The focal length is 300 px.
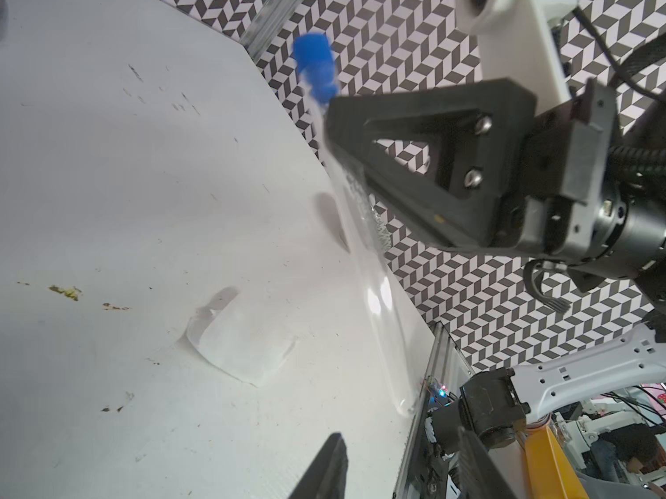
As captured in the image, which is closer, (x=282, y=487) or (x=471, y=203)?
(x=471, y=203)

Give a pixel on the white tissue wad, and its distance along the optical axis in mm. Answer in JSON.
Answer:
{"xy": [242, 342], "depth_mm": 290}

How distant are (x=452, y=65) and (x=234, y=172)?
17.77 inches

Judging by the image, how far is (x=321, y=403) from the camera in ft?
1.05

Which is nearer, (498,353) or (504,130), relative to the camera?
(504,130)

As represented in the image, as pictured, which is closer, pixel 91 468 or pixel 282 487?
pixel 91 468

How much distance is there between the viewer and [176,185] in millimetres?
349

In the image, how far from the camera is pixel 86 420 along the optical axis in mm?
198

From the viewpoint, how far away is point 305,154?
634mm

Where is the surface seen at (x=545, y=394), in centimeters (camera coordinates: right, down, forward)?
(26.3, 16.8, 31.8)

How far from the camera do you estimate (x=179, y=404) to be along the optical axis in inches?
9.15

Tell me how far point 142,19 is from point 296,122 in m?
0.31

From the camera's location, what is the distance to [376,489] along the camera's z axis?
0.30 meters

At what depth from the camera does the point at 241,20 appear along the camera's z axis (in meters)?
0.65

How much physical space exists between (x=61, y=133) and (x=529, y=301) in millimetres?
734

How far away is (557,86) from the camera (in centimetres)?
12.3

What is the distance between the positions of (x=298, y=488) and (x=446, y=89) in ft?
0.43

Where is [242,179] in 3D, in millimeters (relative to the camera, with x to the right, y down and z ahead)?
(-115, -85, 433)
